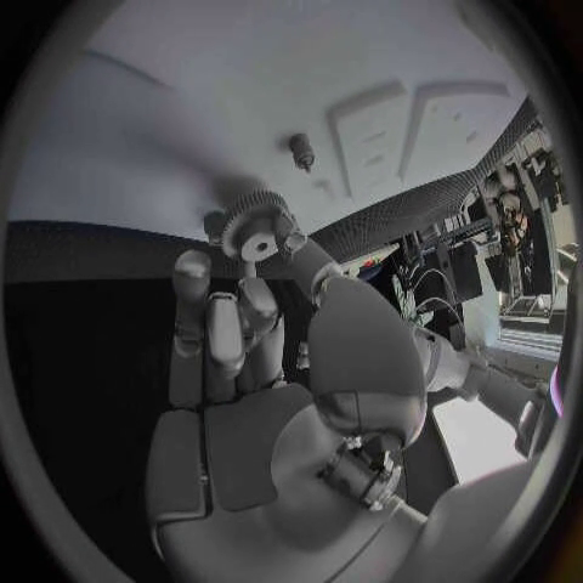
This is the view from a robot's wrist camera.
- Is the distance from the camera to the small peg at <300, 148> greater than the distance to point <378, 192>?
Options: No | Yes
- No
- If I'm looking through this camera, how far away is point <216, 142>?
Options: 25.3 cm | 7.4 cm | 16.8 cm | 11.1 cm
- 7.4 cm
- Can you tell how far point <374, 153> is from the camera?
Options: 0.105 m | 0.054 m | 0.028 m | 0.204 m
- 0.105 m
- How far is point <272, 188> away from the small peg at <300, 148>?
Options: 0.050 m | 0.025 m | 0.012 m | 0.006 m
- 0.050 m
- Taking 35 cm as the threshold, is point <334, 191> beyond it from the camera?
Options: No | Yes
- No
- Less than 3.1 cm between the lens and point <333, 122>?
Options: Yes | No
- No
